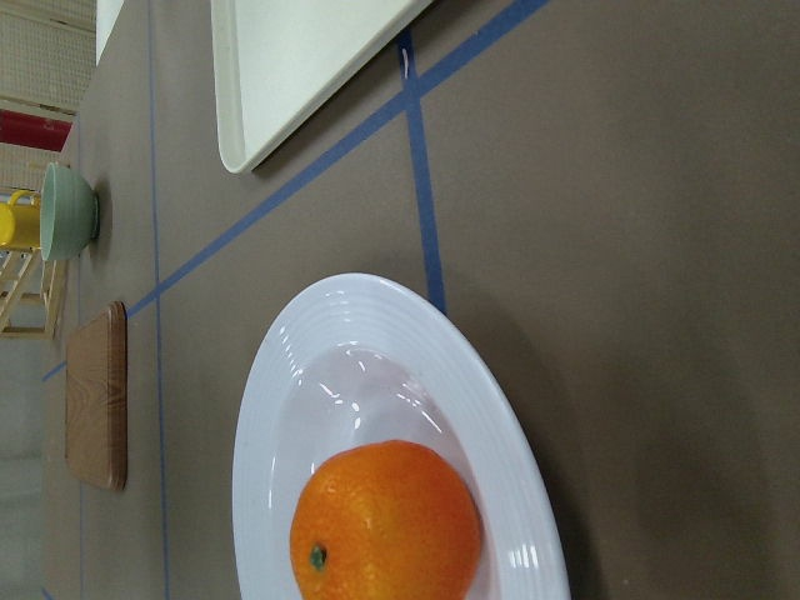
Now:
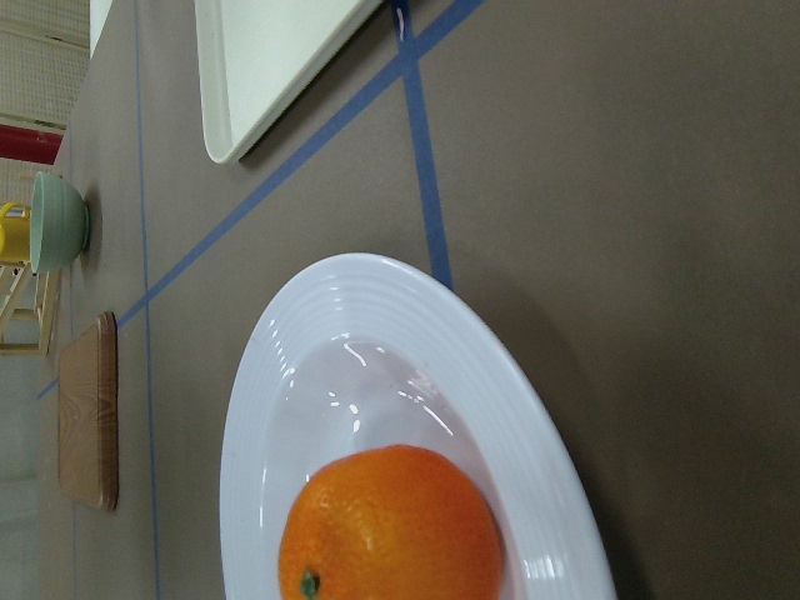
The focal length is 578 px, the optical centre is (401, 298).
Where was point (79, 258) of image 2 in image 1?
[88, 247]
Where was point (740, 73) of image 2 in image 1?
[685, 144]
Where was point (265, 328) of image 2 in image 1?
[277, 333]
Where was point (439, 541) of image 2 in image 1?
[427, 523]
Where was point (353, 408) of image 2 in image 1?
[355, 406]
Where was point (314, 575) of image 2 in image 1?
[321, 549]
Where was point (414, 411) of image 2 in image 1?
[408, 411]
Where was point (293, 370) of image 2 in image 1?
[301, 371]
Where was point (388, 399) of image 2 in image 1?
[386, 399]
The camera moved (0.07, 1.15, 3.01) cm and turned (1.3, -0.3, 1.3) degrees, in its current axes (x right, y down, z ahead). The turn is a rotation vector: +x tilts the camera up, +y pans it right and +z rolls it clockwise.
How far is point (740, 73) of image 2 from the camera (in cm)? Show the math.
In image 1: (685, 144)
Lens distortion: small
Without the rotation = (685, 144) rotated by (-1.3, 0.3, -1.3) degrees = (684, 151)
Disparity in y = 151 − 73 = 78 px
Pixels from centre = 151 − 298 = -147 px
Depth = (focal length × move down − pixels from centre × move ahead) / disparity = (578 × 1.15 − (-147) × 3.01) / 78 = (664.7 − (-442.47)) / 78 = 1107.17 / 78 = 14.2 cm
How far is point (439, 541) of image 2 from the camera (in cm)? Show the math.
In image 1: (427, 523)
Lens distortion: small
Without the rotation = (427, 523) rotated by (-1.3, 0.3, -1.3) degrees = (436, 538)
Disparity in x = 436 − 439 = -3 px, too small to triangulate
Depth ≈ 16.1 cm
